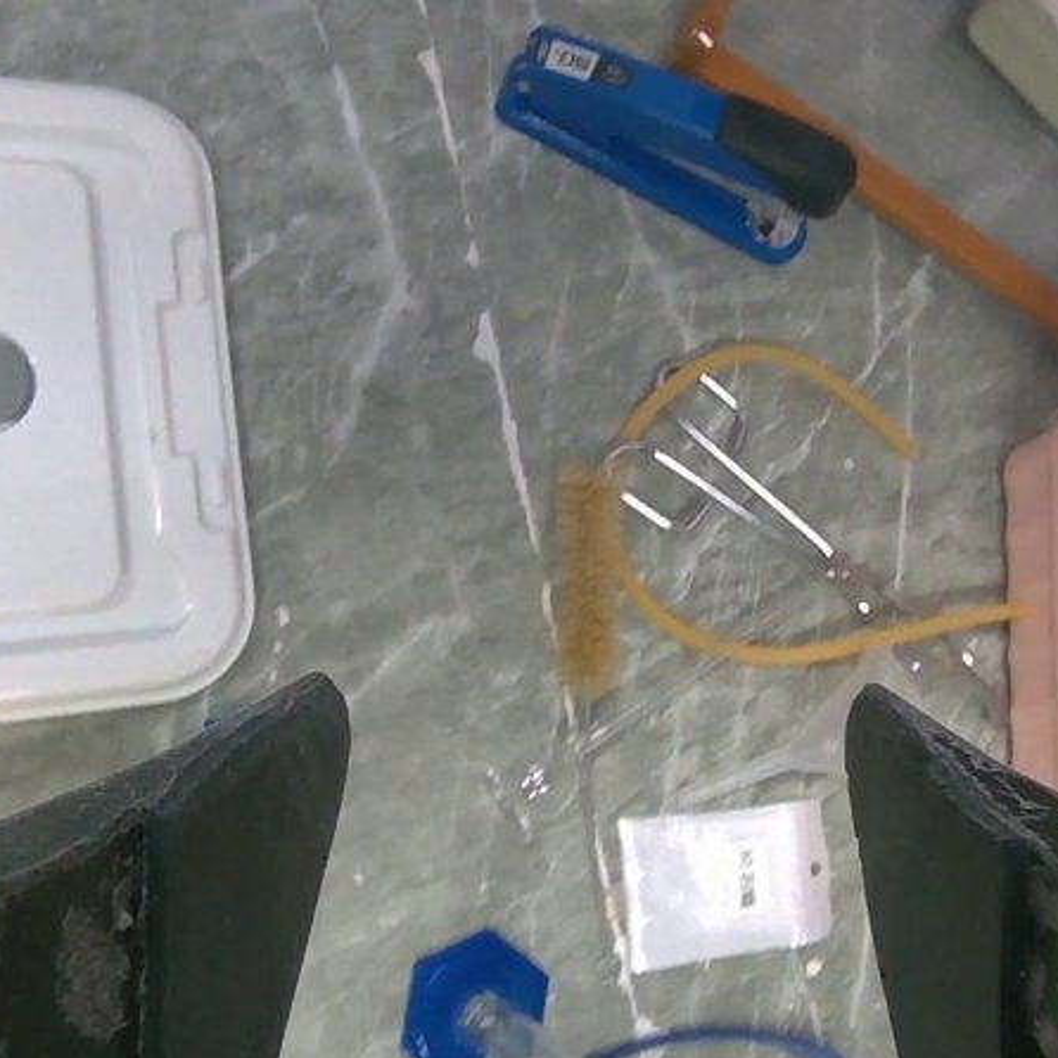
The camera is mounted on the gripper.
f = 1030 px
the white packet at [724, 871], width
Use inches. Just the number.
2.3
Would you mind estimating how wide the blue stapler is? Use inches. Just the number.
2.0
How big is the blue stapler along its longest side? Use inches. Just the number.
5.7
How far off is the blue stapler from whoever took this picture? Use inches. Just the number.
16.6
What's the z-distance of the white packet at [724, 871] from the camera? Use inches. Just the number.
16.6
